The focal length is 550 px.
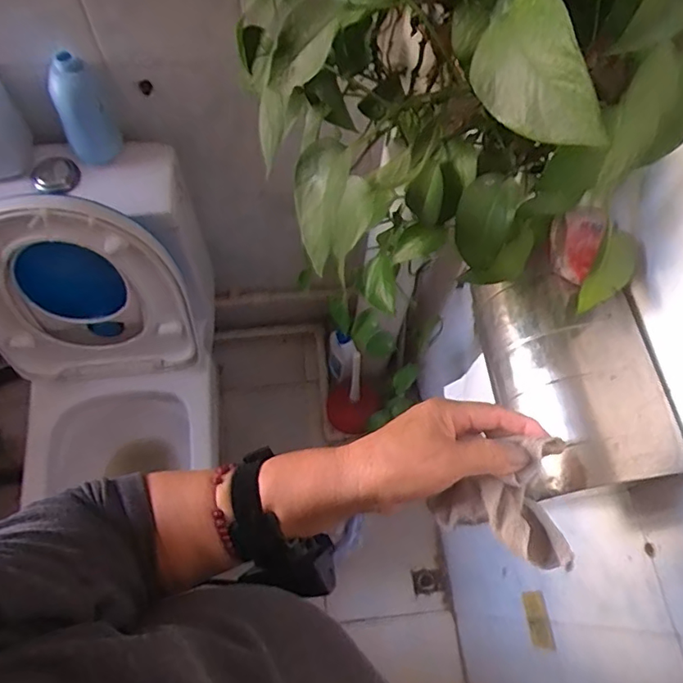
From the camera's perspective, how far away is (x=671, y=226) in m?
0.48

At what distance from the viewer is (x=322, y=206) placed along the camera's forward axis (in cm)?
40.4

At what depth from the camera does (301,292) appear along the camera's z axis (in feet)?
4.54

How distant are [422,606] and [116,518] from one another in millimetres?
1096

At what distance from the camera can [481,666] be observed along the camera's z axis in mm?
1133

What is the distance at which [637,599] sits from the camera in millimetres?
567

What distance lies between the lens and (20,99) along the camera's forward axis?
86.1cm

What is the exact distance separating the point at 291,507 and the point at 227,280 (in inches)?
38.97

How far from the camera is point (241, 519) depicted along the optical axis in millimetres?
388

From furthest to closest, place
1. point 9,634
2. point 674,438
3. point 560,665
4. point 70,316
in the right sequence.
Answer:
point 70,316 → point 560,665 → point 674,438 → point 9,634

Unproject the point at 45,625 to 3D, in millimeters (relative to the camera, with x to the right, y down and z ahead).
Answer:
(-127, 122, 237)

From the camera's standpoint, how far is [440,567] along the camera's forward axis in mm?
1306

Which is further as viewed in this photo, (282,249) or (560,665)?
(282,249)

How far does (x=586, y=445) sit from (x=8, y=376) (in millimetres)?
1497

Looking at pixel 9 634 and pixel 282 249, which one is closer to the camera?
pixel 9 634

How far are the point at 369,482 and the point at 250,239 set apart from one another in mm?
939

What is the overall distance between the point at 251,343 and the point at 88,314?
618 mm

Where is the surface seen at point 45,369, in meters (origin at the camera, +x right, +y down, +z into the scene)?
(-0.557, 0.053, 1.040)

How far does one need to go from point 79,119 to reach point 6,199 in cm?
18.0

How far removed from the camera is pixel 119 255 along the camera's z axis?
2.710 feet

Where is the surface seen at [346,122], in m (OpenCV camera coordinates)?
(0.005, -0.221, 0.557)

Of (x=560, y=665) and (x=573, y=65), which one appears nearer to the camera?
(x=573, y=65)

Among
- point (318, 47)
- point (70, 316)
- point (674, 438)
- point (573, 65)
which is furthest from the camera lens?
point (70, 316)
